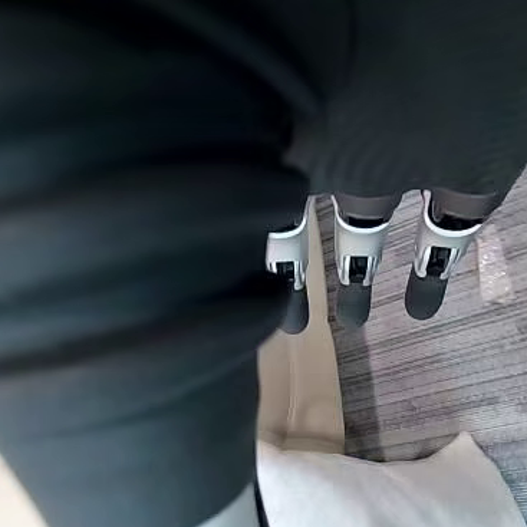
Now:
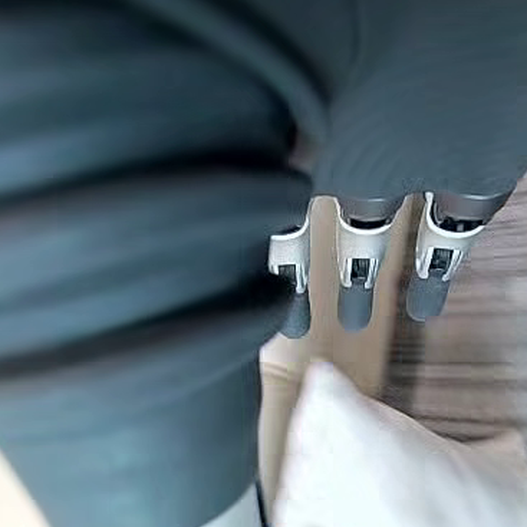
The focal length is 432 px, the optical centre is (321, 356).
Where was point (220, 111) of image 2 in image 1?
on the gripper
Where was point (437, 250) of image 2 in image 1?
on the gripper
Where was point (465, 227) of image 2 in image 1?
on the gripper
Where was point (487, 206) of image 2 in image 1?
on the gripper
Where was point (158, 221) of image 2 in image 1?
on the gripper
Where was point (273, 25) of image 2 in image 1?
on the gripper
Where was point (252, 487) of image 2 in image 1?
on the gripper
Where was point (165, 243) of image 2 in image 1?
on the gripper
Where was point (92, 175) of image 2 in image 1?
on the gripper
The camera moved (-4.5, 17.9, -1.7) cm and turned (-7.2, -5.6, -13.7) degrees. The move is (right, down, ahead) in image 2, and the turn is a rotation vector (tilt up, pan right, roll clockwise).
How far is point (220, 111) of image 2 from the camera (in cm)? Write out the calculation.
Same point in image 1: it moves with the camera, so can't triangulate
Estimated depth: about 4.9 cm
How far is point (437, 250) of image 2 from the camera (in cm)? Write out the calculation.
Same point in image 1: it moves with the camera, so can't triangulate
Estimated depth: about 13.5 cm
